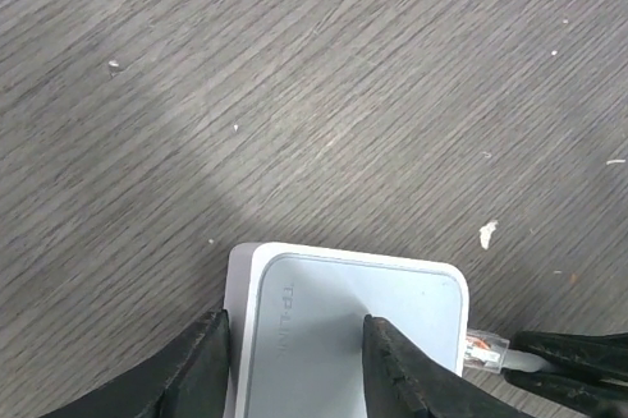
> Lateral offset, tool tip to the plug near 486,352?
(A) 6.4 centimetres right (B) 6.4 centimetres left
(A)
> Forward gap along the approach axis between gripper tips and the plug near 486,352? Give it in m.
0.013 metres
